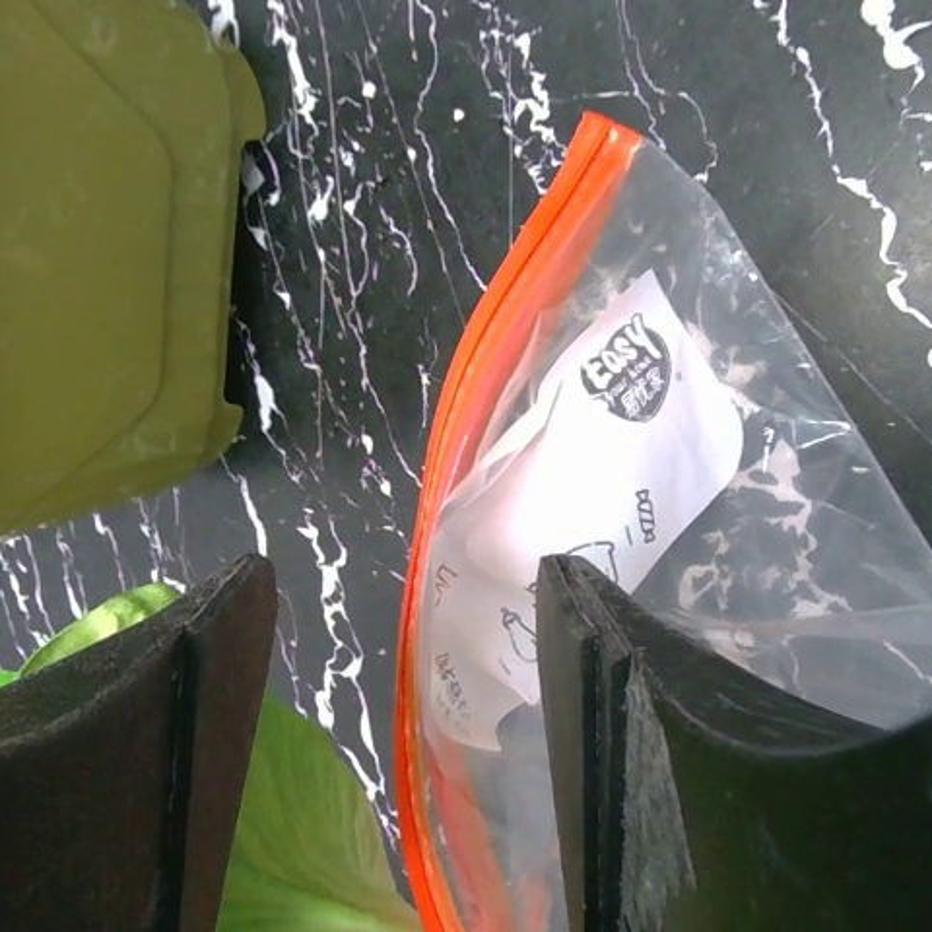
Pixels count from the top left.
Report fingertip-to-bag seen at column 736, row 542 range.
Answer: The gap is 0.182 m.
